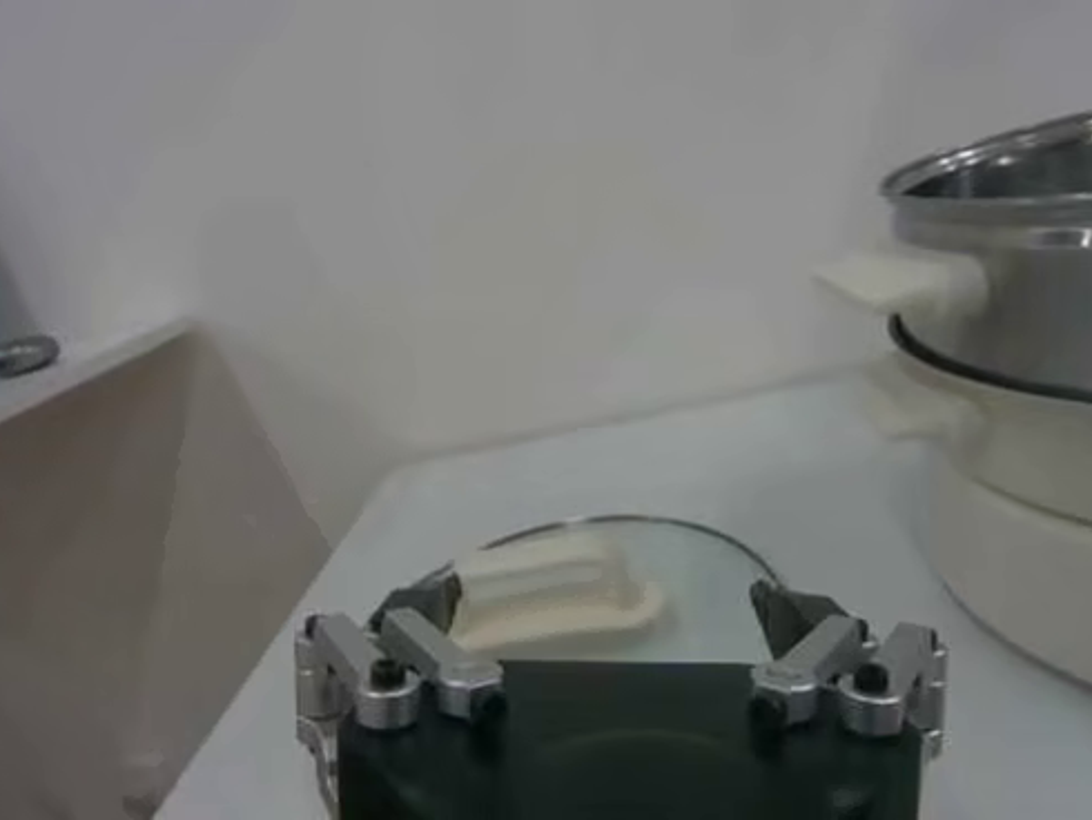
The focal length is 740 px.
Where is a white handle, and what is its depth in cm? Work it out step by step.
Pixel: (912, 279)
Opposite edges: (819, 284), (986, 284)
Apparent size = 986 - 819 = 167 px
Physical size: about 7.1 cm
Depth = focal length * physical size / apparent size = 740 * 7.1 / 167 = 31.5 cm
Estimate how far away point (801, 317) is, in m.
0.684
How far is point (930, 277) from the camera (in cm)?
29.0
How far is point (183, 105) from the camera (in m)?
0.665
